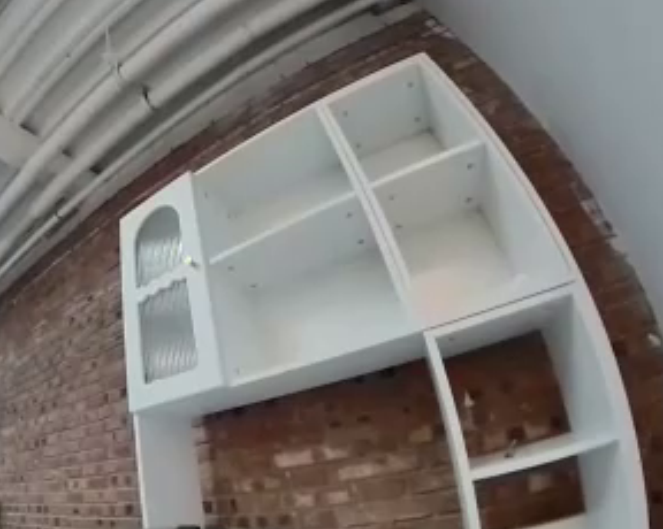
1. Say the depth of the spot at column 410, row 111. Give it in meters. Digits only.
1.014
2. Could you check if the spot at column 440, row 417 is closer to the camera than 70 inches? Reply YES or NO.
YES
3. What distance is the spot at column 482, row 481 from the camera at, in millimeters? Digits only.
730
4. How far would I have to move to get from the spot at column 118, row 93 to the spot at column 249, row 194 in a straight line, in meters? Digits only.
0.747
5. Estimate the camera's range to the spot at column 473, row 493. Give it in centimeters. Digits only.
49.9
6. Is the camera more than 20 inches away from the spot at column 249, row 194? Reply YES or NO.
YES
